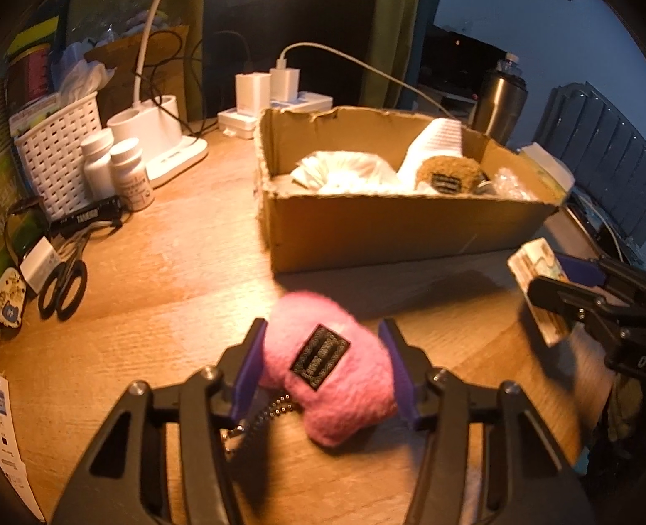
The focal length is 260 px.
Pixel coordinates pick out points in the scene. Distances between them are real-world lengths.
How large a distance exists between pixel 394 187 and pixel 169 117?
0.25 meters

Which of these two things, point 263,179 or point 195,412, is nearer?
point 195,412

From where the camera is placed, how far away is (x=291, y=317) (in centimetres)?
10.6

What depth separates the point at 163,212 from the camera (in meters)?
0.19

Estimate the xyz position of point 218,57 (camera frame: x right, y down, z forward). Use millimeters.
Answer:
(-214, -420, 363)

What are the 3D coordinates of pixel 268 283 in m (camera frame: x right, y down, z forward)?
(-0.034, 0.013, 0.156)

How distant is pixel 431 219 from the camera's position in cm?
13.5

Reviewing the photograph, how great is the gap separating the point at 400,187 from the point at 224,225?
13.2 cm

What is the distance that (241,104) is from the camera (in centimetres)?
27.4

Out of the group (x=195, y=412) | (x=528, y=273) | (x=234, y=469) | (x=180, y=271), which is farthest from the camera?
(x=180, y=271)

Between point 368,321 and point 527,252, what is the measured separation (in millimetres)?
110

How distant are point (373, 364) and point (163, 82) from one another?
397mm

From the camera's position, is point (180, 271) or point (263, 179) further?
point (180, 271)

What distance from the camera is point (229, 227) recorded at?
183 mm

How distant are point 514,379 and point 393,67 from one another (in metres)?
1.04

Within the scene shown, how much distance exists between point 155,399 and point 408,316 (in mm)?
141

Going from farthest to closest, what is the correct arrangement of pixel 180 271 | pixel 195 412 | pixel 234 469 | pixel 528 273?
pixel 180 271
pixel 528 273
pixel 234 469
pixel 195 412

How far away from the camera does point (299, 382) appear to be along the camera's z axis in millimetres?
95

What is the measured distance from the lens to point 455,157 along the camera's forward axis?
0.18 meters

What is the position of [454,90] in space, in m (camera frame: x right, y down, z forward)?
(0.728, -0.946, 1.027)

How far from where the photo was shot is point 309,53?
23.88 inches

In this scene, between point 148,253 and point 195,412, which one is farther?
point 148,253

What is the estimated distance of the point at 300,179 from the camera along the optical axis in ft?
0.69
